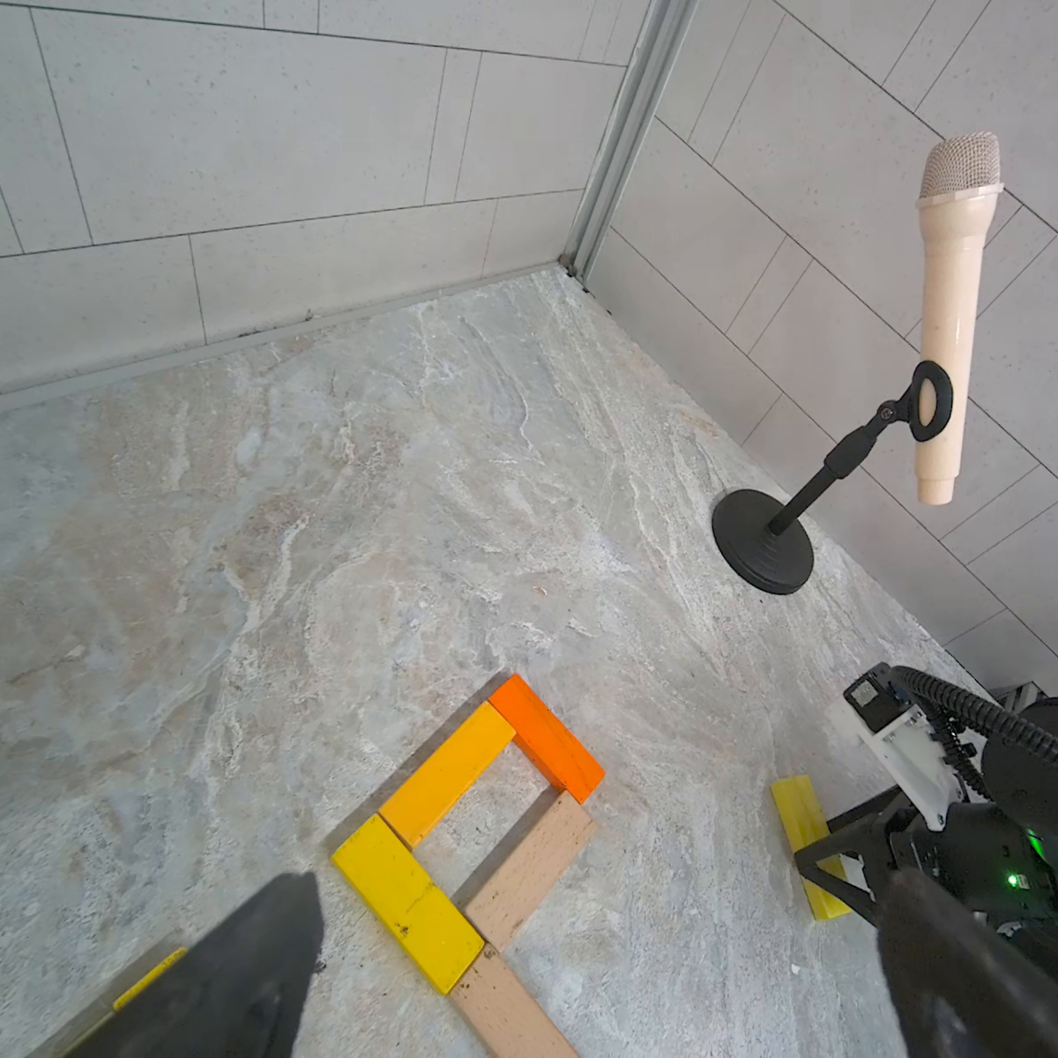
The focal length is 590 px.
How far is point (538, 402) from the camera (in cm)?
58.0
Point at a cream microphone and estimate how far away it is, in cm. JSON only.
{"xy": [962, 167], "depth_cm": 36.8}
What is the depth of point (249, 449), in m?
0.43
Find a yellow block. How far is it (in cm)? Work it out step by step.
Location: (374, 861)
Opposite edges: (352, 835), (466, 971)
Size in the image = sqrt((466 - 352)^2 + (971 - 835)^2) = 177 px
Actual size: about 8.9 cm
Distance from the camera = focal length * actual size / size in the image = 590 * 8.9 / 177 = 29.7 cm
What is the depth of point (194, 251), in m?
0.43
